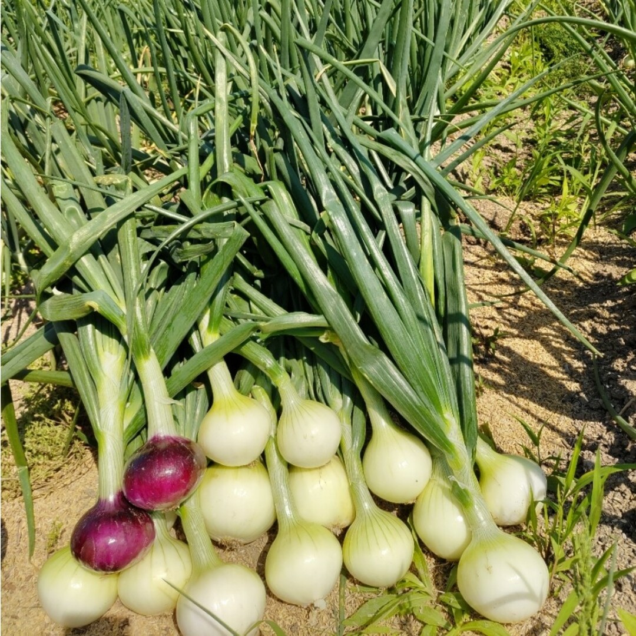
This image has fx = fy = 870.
Operator: The onion seen at (371, 524): less than 2000 millimeters from camera?
Options: Yes | No
Robot: Yes
Operator: What's the depth to the white onion bulb seen at (393, 455)?
Options: 201 millimeters | 336 millimeters | 941 millimeters | 562 millimeters
Robot: 941 millimeters
Operator: Less than 2000 millimeters from the camera: is that where the onion neck seen at (111, 434) is?
Options: No | Yes
Robot: Yes
Operator: Give the depth of the spot at pixel (406, 266) relative to the camera.
Options: 1870 millimeters | 485 millimeters | 3672 millimeters | 952 millimeters
Robot: 952 millimeters
Operator: Guess how far the spot at pixel (129, 522) is from the lens.
Options: 897 millimeters | 7999 millimeters | 3858 millimeters | 1861 millimeters
Robot: 897 millimeters
